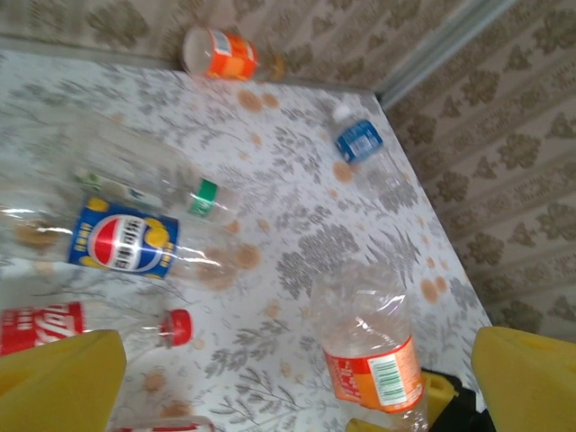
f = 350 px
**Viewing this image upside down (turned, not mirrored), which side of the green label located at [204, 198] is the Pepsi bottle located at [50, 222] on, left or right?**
Right

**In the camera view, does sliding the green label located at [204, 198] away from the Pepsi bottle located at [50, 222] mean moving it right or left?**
Right

